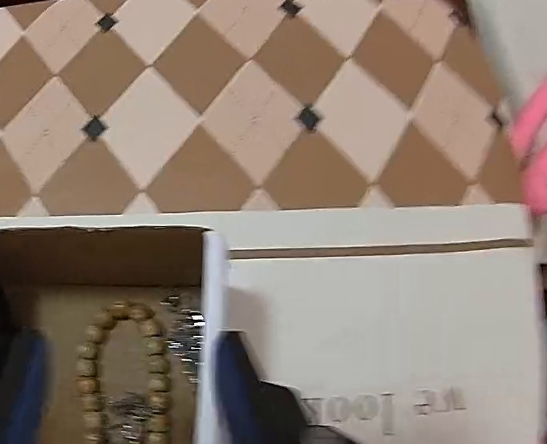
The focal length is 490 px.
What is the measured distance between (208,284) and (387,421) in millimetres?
118

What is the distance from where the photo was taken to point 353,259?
241mm

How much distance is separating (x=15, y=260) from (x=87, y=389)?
0.068m

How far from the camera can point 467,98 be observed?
280mm

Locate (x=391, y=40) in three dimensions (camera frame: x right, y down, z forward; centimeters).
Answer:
(8.0, -11.1, 29.3)

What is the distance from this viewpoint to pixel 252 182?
0.833 ft

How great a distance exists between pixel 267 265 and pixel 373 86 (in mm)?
124

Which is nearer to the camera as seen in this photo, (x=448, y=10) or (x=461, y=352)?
(x=461, y=352)

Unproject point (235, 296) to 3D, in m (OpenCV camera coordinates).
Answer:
(-0.017, 0.035, 0.232)

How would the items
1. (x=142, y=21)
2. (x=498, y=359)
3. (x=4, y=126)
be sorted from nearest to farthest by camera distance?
(x=498, y=359) < (x=4, y=126) < (x=142, y=21)

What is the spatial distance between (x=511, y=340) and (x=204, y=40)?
243mm

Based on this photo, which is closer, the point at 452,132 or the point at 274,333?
the point at 274,333

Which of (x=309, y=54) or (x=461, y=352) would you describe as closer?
(x=461, y=352)

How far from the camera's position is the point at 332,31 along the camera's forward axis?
294mm

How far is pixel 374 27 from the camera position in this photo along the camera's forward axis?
297 millimetres

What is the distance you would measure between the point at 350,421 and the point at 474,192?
0.135 meters

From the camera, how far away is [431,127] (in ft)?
0.891

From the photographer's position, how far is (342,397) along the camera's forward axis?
0.218 metres

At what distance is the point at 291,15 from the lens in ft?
0.973

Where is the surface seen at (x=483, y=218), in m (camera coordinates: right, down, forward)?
(0.116, -0.002, 0.253)

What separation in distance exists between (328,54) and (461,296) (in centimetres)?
15.6

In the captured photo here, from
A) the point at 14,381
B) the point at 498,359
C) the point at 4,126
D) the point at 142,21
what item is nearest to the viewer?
the point at 14,381

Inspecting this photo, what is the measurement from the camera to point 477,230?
25.0 cm
